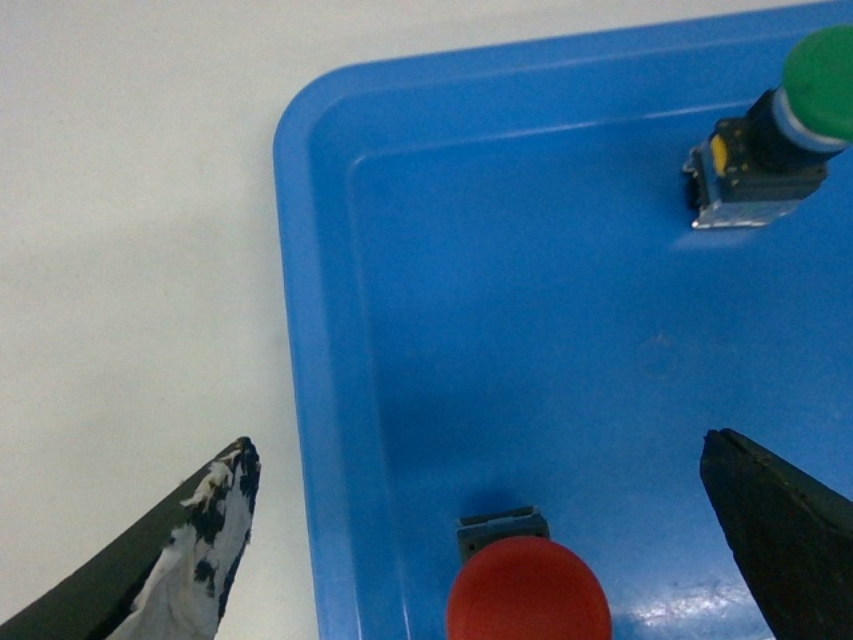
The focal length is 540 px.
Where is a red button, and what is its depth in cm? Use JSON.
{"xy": [528, 606], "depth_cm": 12.8}
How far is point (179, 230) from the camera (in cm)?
23.4
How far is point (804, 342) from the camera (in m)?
0.22
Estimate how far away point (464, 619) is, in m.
0.13
